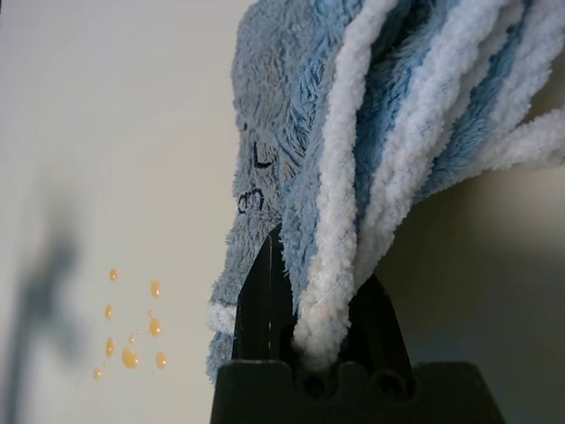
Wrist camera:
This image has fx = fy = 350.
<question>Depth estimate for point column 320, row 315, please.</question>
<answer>It's roughly 7.6 centimetres from the lens.</answer>
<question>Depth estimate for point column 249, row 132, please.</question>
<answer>It's roughly 12.7 centimetres from the lens.</answer>
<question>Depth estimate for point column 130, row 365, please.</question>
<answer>It's roughly 25.3 centimetres from the lens.</answer>
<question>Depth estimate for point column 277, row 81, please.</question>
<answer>It's roughly 11.6 centimetres from the lens.</answer>
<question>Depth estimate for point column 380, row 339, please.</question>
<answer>It's roughly 7.8 centimetres from the lens.</answer>
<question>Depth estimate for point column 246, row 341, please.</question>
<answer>It's roughly 8.0 centimetres from the lens.</answer>
